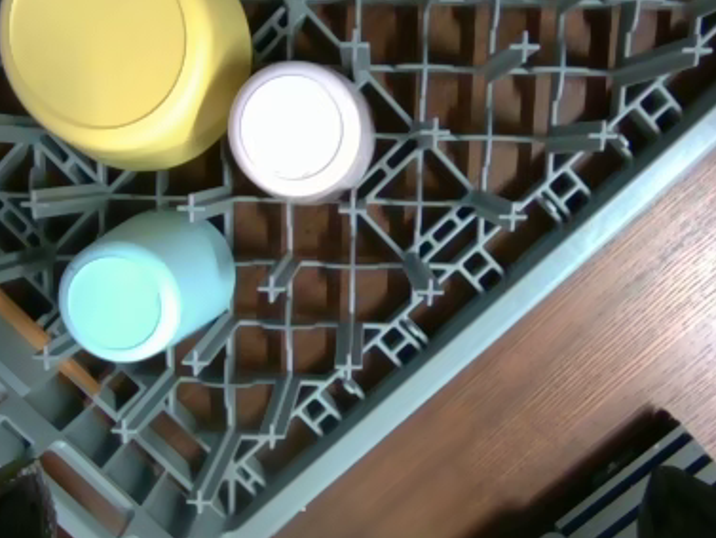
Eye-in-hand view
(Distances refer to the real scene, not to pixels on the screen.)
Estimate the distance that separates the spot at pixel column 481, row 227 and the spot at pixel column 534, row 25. Approx. 4.6 in
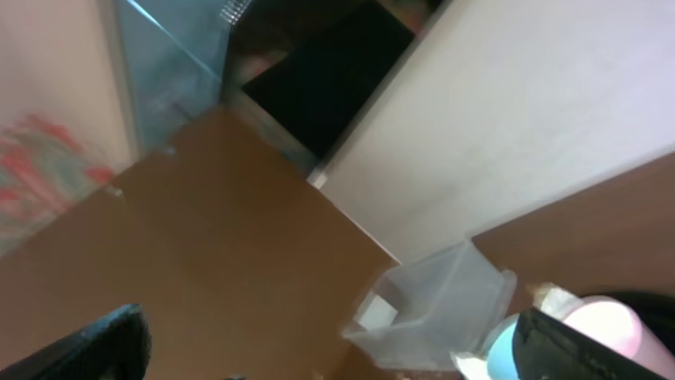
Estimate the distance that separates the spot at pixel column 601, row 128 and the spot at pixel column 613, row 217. Approx. 5.4 in
